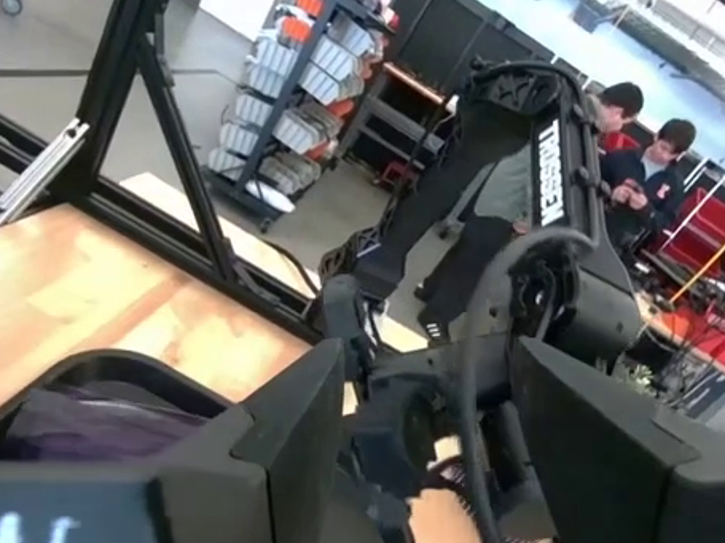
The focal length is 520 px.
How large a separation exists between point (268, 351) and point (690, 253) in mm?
3928

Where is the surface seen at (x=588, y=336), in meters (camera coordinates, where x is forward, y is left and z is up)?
(0.294, -0.130, -0.037)

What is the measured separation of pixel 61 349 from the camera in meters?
0.464

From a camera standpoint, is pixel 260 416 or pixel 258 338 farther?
pixel 258 338

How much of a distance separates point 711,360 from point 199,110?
10.690 feet

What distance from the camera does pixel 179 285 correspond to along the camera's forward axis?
62.5 centimetres

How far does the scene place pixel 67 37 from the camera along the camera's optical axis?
349.2 centimetres

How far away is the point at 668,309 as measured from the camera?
96.39 inches

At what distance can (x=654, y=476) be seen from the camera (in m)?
0.060

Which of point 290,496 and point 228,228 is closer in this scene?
point 290,496

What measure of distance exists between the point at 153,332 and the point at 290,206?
2.310 meters

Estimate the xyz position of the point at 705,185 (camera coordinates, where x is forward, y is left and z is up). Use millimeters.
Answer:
(3714, -2500, 628)

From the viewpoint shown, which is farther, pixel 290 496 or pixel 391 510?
pixel 391 510

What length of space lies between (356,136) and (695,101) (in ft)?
8.557

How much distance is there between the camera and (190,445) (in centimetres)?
6.4

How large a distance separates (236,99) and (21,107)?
1.013 meters

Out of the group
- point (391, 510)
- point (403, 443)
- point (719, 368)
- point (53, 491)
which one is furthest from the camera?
point (719, 368)

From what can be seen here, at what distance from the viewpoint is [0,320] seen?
456mm

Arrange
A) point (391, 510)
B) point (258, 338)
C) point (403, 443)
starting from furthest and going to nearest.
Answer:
point (258, 338)
point (391, 510)
point (403, 443)

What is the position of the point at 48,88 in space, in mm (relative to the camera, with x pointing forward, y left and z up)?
(2828, 1685, 984)

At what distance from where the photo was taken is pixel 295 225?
2.897 metres

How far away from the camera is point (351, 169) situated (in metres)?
4.279

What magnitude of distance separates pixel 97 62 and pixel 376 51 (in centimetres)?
232.7
